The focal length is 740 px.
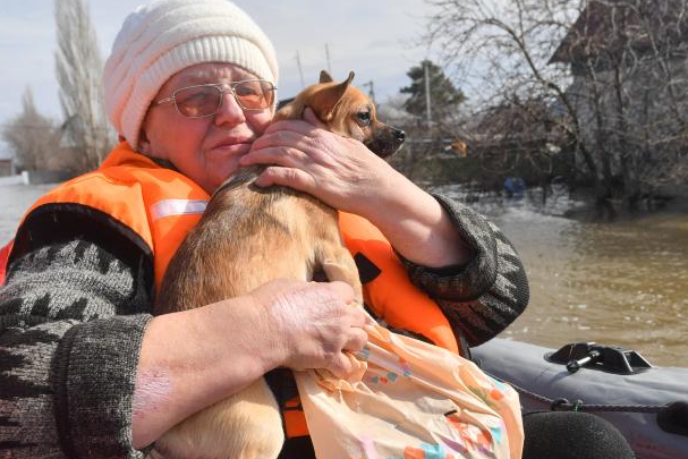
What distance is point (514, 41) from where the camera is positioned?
1460cm

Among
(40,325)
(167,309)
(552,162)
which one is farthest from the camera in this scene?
(552,162)

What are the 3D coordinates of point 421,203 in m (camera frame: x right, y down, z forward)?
(0.19, -0.06, 1.85)

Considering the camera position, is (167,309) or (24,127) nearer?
(167,309)

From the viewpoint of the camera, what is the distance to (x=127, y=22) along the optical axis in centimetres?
211

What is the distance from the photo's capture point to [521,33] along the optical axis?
1457cm

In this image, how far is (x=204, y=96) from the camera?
6.66 ft

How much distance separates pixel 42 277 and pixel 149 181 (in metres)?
0.41

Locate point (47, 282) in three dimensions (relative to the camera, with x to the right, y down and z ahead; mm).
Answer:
(-581, 108, 1492)

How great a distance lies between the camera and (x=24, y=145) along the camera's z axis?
7932 cm

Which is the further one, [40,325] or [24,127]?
[24,127]

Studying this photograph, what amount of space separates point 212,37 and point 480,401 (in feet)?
3.86

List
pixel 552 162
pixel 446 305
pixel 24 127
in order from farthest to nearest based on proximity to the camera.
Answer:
pixel 24 127 > pixel 552 162 > pixel 446 305

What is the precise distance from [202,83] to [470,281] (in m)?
0.87

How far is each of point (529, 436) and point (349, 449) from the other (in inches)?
22.8

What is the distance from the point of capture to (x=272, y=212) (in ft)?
6.06

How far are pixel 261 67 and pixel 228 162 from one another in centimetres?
29

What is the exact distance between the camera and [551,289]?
8953 millimetres

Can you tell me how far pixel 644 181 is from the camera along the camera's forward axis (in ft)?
48.8

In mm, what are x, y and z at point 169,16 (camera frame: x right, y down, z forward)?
(-451, -549, 2026)

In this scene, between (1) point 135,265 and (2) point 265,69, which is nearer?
(1) point 135,265

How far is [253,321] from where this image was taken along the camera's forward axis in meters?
1.45

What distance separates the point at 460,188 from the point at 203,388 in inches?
663
